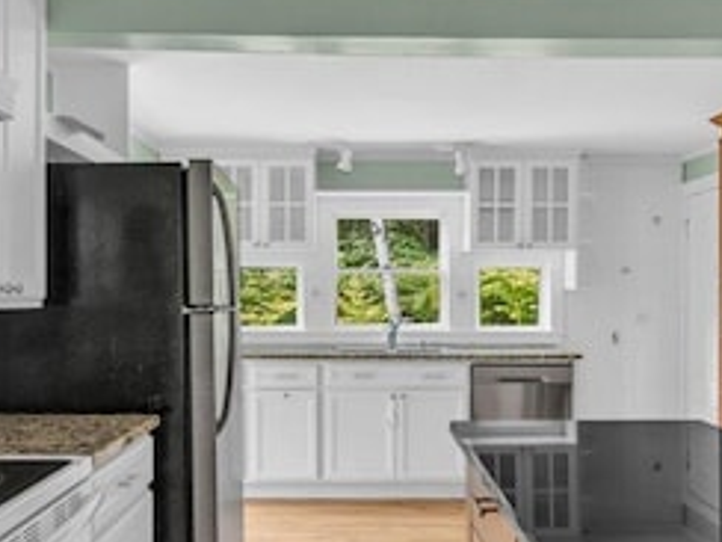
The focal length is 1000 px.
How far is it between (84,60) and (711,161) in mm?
4461

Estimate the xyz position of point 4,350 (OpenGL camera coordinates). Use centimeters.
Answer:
(-117, -26, -321)

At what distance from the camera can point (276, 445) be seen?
610 centimetres

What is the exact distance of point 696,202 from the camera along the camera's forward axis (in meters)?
6.98

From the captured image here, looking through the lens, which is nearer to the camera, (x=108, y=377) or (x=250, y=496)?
(x=108, y=377)

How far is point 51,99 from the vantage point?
4.03 metres

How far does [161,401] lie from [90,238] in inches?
23.1

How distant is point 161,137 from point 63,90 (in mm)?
2061

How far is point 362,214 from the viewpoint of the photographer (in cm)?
703

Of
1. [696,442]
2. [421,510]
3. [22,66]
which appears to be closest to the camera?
[696,442]

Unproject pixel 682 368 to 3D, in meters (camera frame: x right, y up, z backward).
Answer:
(2.28, -0.71, -7.12)

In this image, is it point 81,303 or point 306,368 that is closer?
point 81,303

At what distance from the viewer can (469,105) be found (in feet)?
17.2

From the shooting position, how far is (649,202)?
719cm

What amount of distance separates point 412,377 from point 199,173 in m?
3.07

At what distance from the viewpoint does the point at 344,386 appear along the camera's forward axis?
615 cm

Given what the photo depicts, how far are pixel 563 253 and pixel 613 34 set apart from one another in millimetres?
3839

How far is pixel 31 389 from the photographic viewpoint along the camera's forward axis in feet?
10.5

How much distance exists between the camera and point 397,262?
7019 mm

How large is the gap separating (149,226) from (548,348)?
14.0 ft

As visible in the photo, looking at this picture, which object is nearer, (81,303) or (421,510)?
(81,303)

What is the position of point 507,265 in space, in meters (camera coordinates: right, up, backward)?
(1.03, 0.03, -7.08)

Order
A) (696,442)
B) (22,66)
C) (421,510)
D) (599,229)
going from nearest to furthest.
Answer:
1. (696,442)
2. (22,66)
3. (421,510)
4. (599,229)
